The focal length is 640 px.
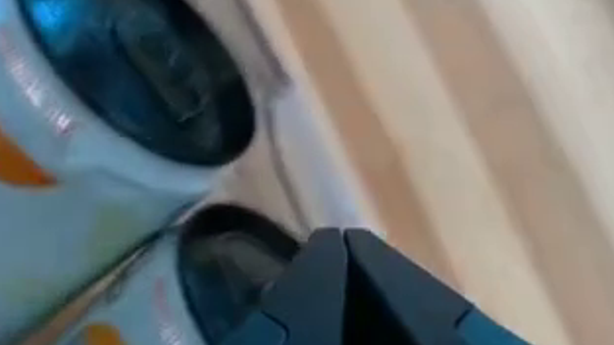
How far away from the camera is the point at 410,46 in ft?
0.795

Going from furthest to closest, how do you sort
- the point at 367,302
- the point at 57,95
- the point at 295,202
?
the point at 295,202 > the point at 57,95 > the point at 367,302

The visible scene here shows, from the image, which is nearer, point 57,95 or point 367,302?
point 367,302

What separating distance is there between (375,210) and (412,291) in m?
0.155

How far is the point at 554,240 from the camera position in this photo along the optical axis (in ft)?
0.792

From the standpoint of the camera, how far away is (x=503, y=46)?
0.246 m

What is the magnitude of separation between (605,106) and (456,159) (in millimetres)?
64

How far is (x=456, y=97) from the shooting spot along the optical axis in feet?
0.796

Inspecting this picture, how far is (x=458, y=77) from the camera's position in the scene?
0.243m

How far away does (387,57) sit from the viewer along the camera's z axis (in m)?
0.241

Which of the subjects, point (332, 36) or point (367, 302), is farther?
point (332, 36)

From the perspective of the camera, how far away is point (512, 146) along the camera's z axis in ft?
0.798

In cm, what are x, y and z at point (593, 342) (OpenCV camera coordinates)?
(10.5, 6.2, 23.9)

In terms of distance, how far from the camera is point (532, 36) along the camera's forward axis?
9.76 inches

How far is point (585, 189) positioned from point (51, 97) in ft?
0.654

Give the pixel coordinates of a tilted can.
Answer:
(240,263)

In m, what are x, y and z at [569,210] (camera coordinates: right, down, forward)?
(0.099, 0.014, 0.243)
